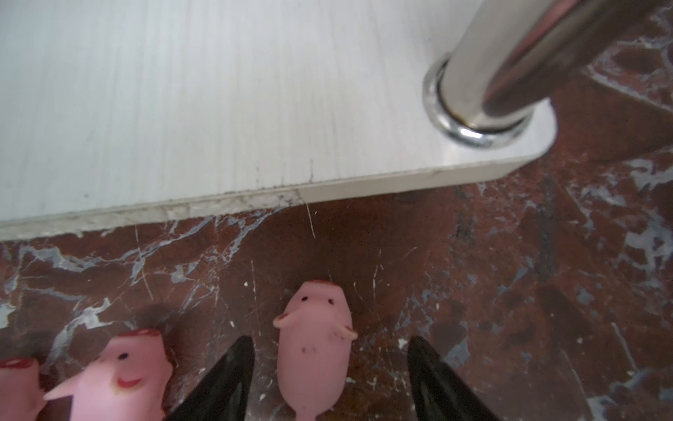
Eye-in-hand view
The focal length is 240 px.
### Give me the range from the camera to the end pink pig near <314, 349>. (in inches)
3.6

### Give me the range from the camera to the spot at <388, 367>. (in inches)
4.4

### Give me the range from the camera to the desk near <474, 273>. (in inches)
4.8

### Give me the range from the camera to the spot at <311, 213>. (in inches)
5.1

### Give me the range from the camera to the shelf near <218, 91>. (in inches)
2.9

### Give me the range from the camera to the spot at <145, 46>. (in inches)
3.0

